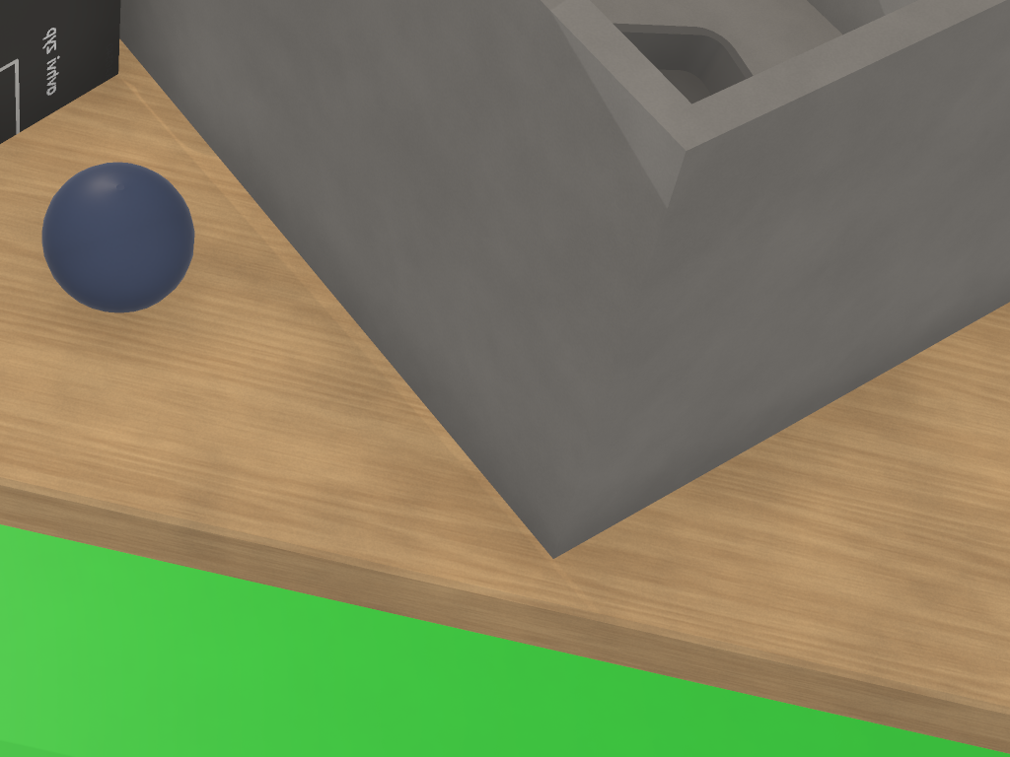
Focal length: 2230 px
need distance the ball at (117,238) to point (679,71)
(Unit: centimeters) Leave out the unit.
28.0

Does point (806,351) lie farther from the camera than point (550,756)? Yes or no?
No.

For this image, determine the depth of the ball at (117,238). (Unit: centimeters) Leave out the unit.
81.2

How much further away from here is point (281,110) than point (582,260) (centimeters)? Leave out the unit.
13.1

i need the depth for point (668,61)
(Unit: centimeters) Leave out the unit.
96.2

Is point (679,71) nearer the camera than point (753,358) is? Yes or no?
No.

What's the distance between point (753,358) and point (668,61) (centimeters)? Leave out the unit.
21.1

